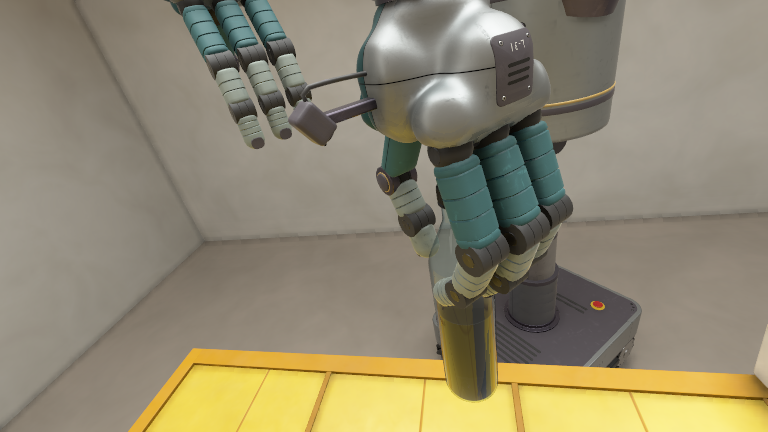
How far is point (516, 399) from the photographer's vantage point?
613mm

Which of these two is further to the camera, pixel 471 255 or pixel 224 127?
pixel 224 127

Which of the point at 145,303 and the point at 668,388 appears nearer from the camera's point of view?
the point at 668,388

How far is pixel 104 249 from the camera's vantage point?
2.205m

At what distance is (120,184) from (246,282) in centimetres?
109.2

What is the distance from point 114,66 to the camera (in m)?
2.302

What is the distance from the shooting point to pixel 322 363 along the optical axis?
0.757 metres

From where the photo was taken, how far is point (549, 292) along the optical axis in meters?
1.194

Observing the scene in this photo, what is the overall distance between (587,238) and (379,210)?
136.4 centimetres

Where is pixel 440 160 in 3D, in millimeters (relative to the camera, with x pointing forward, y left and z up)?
(223, -37, 37)

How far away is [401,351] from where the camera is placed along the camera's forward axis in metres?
1.636

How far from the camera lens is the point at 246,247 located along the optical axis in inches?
109.86

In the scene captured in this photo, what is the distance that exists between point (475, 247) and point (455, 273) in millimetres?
44

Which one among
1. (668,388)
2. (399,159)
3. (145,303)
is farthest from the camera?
(145,303)

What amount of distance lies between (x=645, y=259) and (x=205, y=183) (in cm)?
300.0

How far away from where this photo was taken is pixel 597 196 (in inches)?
84.02

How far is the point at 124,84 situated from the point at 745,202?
13.226 ft

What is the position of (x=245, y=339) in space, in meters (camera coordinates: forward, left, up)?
(1.899, 0.776, -0.692)

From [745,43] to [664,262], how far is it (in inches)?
43.70

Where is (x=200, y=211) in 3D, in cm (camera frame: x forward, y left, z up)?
(284.6, 154.2, 3.8)

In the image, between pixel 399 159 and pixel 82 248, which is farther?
pixel 82 248

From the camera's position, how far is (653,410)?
562 mm

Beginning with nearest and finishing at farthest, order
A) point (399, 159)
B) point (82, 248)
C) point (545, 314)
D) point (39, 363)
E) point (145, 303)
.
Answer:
1. point (399, 159)
2. point (545, 314)
3. point (39, 363)
4. point (82, 248)
5. point (145, 303)
